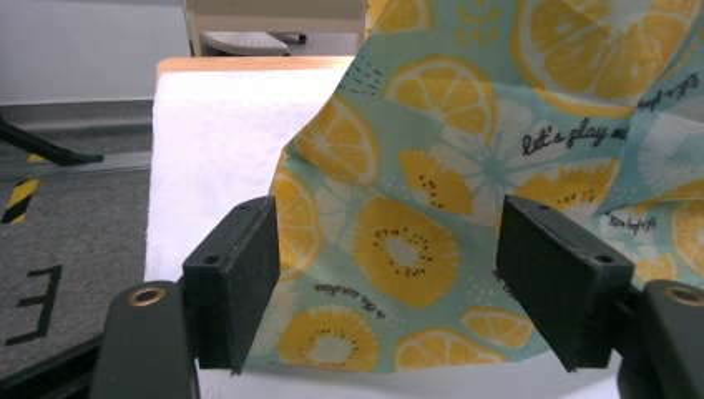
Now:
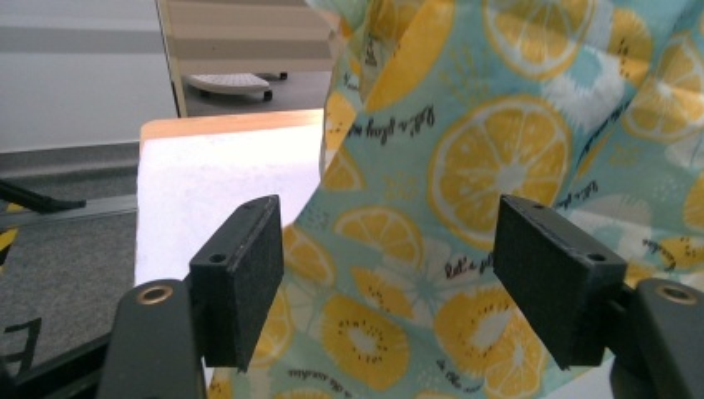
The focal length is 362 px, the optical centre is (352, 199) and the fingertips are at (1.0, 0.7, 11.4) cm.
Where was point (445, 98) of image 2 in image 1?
out of view
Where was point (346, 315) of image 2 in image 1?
[384, 223]
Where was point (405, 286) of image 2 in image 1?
[468, 169]
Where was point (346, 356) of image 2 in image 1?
[381, 271]
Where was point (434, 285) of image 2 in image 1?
[505, 164]
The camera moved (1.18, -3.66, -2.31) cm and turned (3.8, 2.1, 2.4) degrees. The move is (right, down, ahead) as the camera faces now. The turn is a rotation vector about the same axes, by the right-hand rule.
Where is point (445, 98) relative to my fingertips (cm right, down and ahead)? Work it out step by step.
Match in image 1: out of view, so can't triangulate
Estimated depth ≈ 13.1 cm
Right of the camera = (x - centre x) × depth / focal length = (445 - 352) × 13.1 / 362 = 3.4 cm
Down from the camera = (y - centre y) × depth / focal length = (98 - 199) × 13.1 / 362 = -3.7 cm
From the fingertips = (right, down, depth) - fingertips = (3.4, -3.7, 13.1) - (1.0, 0.7, 11.4) = (2.4, -4.4, 1.7) cm
Is that point where the fingertips would close? no
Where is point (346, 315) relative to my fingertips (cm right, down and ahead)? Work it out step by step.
Match in image 1: (384, 223)
Lens distortion: small
With the camera's turn undone = (384, 223) rotated by (-3.8, -2.1, -2.4) degrees = (372, 246)
Disparity in y = 246 - 315 = -69 px
Pixels from centre = 246 - 199 = 47 px
Depth = (focal length × move down - pixels from centre × move ahead) / disparity = (362 × (-3.66) - 47 × (-2.31)) / (-69) = (-1324.92 - (-108.57)) / (-69) = -1216.35 / (-69) = 17.6 cm
Right of the camera = (x - centre x) × depth / focal length = (346 - 352) × 17.6 / 362 = -0.3 cm
Down from the camera = (y - centre y) × depth / focal length = (315 - 199) × 17.6 / 362 = 5.6 cm
From the fingertips = (right, down, depth) - fingertips = (-0.3, 5.6, 17.6) - (1.0, 0.7, 11.4) = (-1.3, 4.9, 6.2) cm
Is that point where the fingertips would close? no
